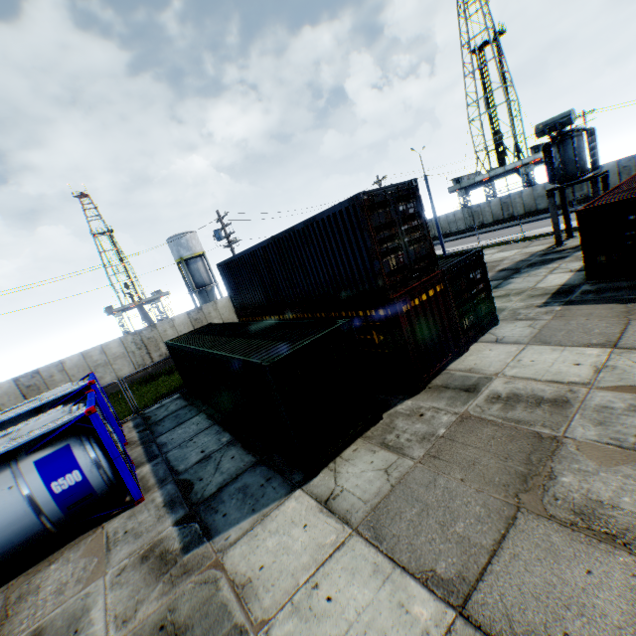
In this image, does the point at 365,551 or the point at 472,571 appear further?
the point at 365,551

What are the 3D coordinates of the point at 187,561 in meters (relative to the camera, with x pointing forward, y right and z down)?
(6.41, -2.63, 4.92)

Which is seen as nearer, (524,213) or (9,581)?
(9,581)

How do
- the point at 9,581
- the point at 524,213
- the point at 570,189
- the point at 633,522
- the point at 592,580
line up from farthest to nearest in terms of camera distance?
1. the point at 524,213
2. the point at 570,189
3. the point at 9,581
4. the point at 633,522
5. the point at 592,580

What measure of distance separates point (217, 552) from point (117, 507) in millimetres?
4221

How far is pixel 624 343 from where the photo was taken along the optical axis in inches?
333

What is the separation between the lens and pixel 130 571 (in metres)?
6.66

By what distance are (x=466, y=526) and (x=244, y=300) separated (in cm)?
1445

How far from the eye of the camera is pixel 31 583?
7.30 m

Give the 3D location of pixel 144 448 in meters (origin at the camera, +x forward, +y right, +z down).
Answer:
(12.24, -6.68, 5.03)

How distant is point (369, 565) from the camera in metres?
5.12

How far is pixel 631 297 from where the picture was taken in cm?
1073

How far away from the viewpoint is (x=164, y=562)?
6.58 m

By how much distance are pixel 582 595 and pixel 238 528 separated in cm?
583

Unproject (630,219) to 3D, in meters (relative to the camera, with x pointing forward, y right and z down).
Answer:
(11.71, 11.51, -3.64)

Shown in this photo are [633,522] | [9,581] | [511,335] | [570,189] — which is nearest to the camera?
[633,522]

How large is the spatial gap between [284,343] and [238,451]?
3.95 m

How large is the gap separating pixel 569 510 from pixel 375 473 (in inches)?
133

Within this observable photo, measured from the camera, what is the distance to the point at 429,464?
6.71m

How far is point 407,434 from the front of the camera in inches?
310

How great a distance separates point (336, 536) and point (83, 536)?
23.4 feet

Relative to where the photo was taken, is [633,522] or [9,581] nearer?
[633,522]

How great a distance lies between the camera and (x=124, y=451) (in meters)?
10.5
